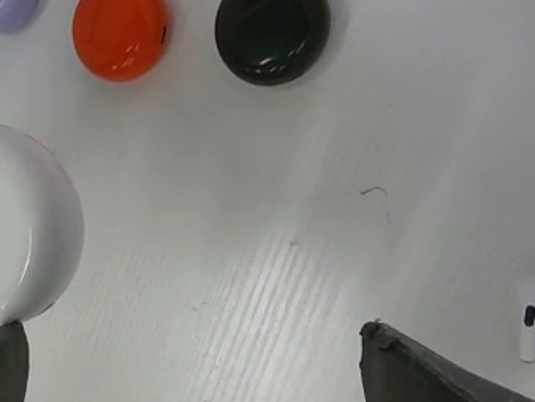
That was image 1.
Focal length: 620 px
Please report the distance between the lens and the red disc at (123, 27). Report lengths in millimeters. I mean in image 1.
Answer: 285
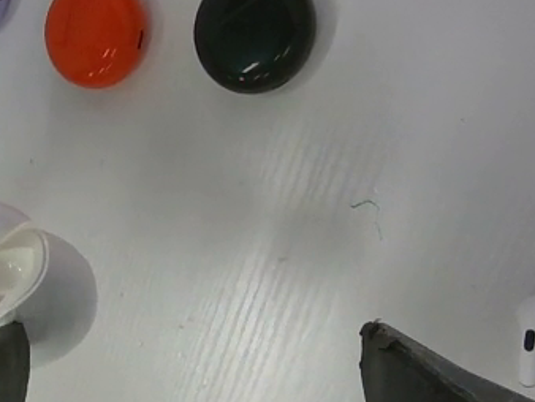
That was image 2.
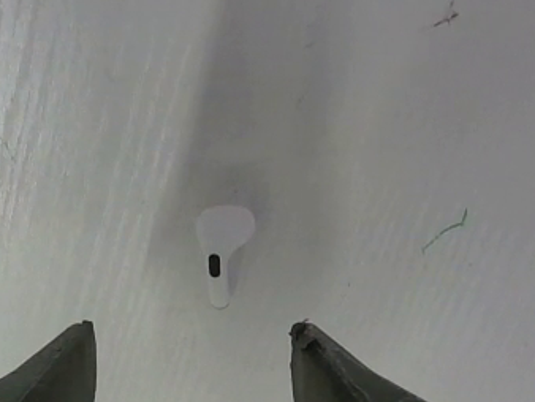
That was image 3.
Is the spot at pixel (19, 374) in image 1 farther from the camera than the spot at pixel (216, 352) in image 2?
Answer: No
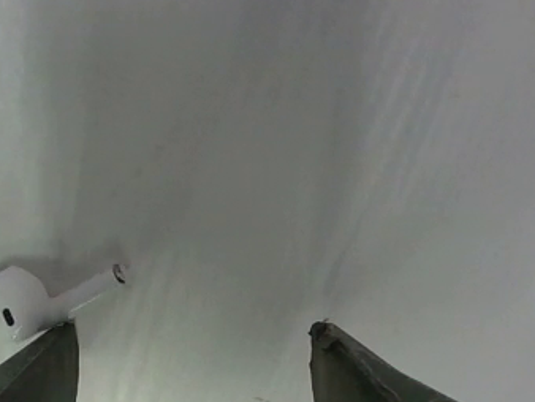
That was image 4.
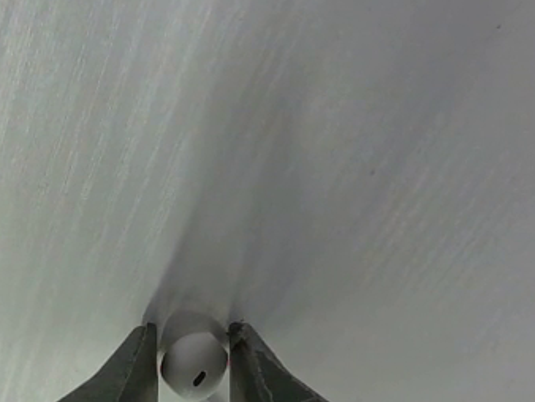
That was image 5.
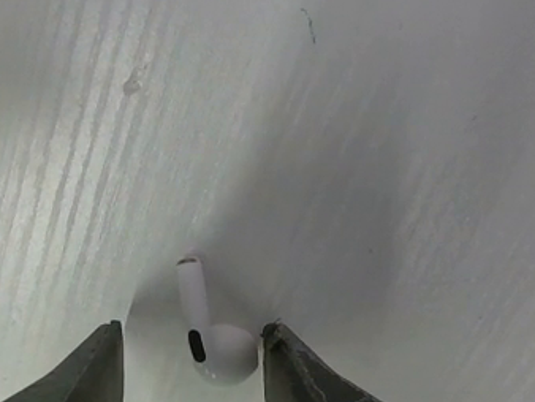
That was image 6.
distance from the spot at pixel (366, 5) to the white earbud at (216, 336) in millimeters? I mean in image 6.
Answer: 81
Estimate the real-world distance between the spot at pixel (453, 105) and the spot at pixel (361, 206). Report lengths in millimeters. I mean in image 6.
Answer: 28
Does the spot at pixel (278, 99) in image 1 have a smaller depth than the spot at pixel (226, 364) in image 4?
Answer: No
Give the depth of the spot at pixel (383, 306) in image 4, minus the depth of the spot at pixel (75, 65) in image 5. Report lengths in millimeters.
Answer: 40
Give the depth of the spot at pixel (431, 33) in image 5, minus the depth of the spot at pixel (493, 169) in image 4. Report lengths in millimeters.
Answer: -20
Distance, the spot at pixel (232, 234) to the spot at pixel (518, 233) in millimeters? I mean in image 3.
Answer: 85
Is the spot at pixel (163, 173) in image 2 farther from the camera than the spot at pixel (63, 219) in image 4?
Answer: Yes
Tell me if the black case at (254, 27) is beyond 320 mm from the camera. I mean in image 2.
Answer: No
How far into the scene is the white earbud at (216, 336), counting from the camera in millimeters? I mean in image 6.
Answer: 149
